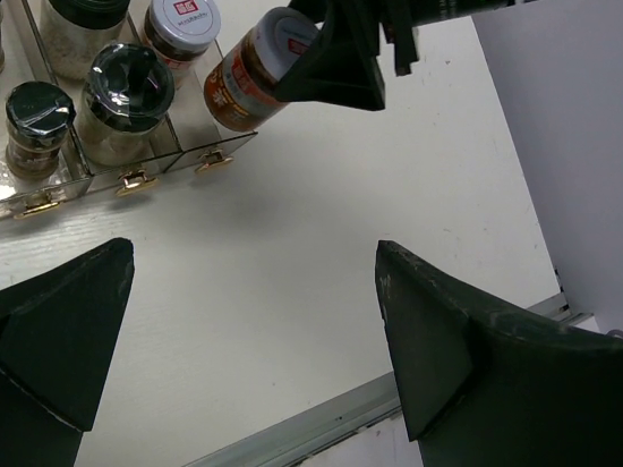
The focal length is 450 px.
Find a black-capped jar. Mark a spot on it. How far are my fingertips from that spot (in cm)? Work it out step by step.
Where the fingertips would meet: at (251, 249), depth ≈ 14.9 cm
Black-capped jar: at (41, 110), depth ≈ 29.2 cm
Ahead = object depth - fingertip depth = 29.2 - 14.9 = 14.3 cm
Right of the fingertips ≈ -14.4 cm
Down from the fingertips ≈ -7.5 cm
Straight-line distance = √(ahead² + right² + down²) = √(14.3² + (-14.4)² + (-7.5)²) = 21.6 cm
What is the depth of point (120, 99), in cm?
31.6
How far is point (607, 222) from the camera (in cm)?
70.9
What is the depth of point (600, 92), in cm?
69.5
